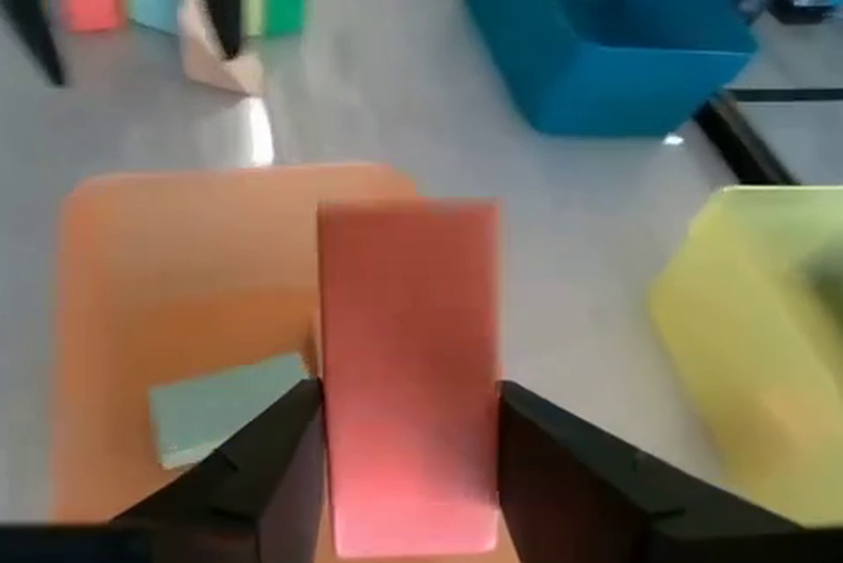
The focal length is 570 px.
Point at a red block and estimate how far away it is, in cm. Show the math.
Location: (409, 379)
Edge pixels: (409, 204), (409, 555)
Apparent size = 555 - 204 = 351 px
Physical size ≈ 5.9 cm
Distance from the camera = focal length × physical size / apparent size = 570 × 5.9 / 351 = 9.6 cm
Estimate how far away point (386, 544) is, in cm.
9.8
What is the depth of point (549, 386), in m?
0.26
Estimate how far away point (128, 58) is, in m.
0.33
